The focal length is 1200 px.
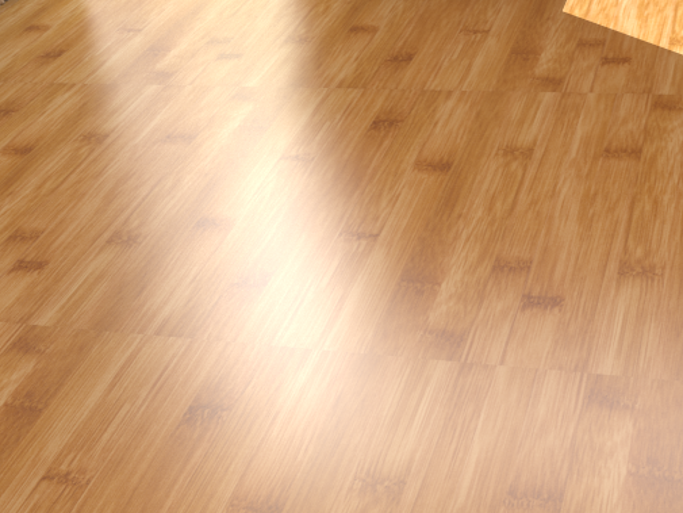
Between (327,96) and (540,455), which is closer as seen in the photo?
(540,455)

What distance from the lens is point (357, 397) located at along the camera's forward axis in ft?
5.11

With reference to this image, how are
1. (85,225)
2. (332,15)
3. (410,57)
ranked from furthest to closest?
(332,15) > (410,57) > (85,225)

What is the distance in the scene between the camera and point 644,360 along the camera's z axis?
1.54m

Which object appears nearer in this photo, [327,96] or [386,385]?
[386,385]

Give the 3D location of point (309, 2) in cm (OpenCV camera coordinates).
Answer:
(-8, -61, 284)

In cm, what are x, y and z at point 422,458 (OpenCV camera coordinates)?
(10, 24, 144)

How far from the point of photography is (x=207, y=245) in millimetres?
1936

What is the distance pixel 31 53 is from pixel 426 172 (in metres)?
1.18

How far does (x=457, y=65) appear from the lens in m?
2.41

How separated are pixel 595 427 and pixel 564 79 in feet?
3.33

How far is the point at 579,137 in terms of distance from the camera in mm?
2081

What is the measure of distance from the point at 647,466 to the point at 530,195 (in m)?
0.65

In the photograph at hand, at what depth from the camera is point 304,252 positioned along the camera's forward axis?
6.17 ft

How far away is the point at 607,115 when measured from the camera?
7.01 ft

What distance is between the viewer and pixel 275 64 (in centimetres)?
254

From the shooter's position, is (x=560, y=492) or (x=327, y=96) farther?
(x=327, y=96)

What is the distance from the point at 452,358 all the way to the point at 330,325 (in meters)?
0.20

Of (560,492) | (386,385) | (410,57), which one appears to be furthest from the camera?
(410,57)

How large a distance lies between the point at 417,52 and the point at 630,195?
754mm

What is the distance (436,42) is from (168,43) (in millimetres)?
624

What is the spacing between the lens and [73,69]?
2.66 metres

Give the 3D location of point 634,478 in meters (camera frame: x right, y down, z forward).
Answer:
(0.34, 0.25, 1.37)
